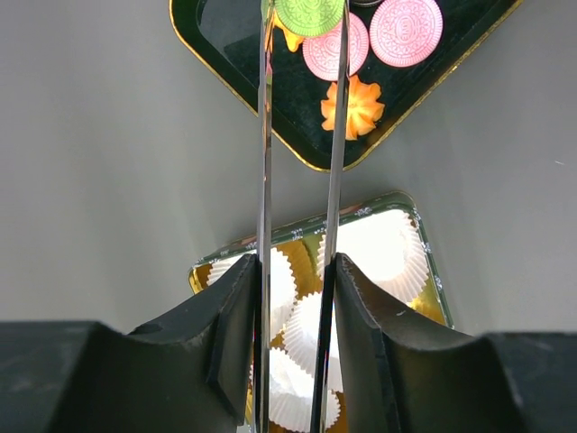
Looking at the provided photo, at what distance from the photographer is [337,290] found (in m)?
0.130

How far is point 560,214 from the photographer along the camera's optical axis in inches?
9.15

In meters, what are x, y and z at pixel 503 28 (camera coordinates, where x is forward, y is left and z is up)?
(0.217, -0.131, 0.118)

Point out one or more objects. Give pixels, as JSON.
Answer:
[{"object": "green cookie", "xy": [308, 13]}]

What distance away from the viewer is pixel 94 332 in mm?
36

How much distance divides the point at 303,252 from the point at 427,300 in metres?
0.092

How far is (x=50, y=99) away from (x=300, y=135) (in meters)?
0.245

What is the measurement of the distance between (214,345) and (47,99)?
358 millimetres

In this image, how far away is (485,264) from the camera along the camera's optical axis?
253 mm

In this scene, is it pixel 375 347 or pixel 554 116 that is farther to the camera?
pixel 554 116

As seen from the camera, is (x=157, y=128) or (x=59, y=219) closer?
(x=157, y=128)

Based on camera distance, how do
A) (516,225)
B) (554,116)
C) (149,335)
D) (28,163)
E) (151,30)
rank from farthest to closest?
(28,163) → (151,30) → (516,225) → (554,116) → (149,335)

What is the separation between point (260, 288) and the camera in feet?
0.455

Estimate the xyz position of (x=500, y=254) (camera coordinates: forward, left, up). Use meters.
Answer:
(0.248, -0.148, -0.027)

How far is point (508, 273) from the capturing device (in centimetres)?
25.0

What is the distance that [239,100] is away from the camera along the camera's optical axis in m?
0.250

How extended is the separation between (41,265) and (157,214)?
0.170 meters

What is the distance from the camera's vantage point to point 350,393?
0.333ft
